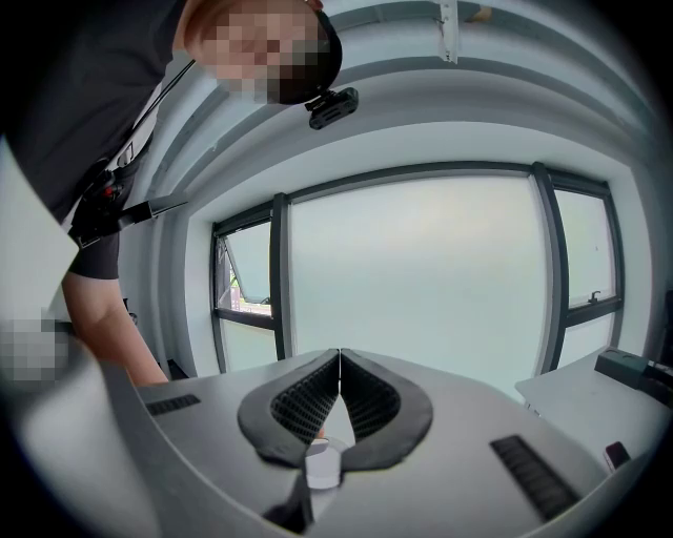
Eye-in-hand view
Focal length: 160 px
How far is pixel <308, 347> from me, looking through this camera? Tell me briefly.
Pixel <308, 347> has a depth from the camera of 38.3 inches.
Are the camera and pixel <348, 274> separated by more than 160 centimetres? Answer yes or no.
No.
